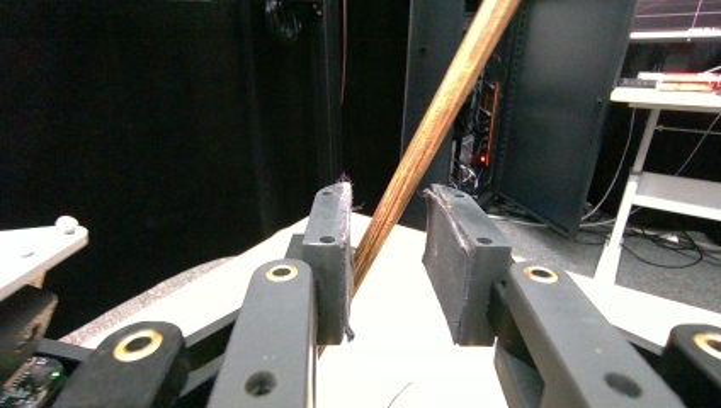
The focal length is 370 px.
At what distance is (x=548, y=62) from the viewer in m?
1.561

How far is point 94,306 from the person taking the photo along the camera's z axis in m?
0.912

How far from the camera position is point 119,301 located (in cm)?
96.2

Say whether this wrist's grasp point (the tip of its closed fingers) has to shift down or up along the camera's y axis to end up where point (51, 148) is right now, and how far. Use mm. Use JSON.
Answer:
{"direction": "up", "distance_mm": 125}

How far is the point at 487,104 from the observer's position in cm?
189.1

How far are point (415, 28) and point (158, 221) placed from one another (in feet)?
3.634

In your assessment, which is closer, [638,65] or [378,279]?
[378,279]

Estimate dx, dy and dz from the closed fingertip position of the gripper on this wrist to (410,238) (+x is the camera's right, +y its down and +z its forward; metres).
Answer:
(0.072, 0.049, 0.474)

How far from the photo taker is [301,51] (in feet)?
4.463

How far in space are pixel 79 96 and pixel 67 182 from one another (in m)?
0.194

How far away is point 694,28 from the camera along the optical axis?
4.201 ft

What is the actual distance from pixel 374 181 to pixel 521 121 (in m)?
0.796

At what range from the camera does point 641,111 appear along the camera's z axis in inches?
62.02

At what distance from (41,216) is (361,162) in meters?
1.070

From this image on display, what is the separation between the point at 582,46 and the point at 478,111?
0.583 meters

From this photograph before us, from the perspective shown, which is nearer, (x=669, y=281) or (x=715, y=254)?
(x=669, y=281)

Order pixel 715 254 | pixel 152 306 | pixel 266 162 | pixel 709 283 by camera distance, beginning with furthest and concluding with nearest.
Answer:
1. pixel 715 254
2. pixel 709 283
3. pixel 266 162
4. pixel 152 306

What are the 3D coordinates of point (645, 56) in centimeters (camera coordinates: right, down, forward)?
(116.1, -59.8, 148.8)

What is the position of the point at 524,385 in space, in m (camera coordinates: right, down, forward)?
(0.028, 0.031, 0.062)

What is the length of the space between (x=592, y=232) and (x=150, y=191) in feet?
6.110

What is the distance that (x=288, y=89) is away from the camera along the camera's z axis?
4.401ft

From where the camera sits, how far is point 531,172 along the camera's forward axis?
1755mm

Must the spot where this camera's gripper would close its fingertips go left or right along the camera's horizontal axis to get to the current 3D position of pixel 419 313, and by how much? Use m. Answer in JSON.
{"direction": "right", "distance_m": 0.060}

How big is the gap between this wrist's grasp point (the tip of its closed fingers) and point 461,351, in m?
0.312

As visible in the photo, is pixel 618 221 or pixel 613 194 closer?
pixel 618 221

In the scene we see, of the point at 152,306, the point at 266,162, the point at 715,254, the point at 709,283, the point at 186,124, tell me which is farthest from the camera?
the point at 715,254

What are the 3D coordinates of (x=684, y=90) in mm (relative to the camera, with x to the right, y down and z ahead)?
(1028, -358, 1160)
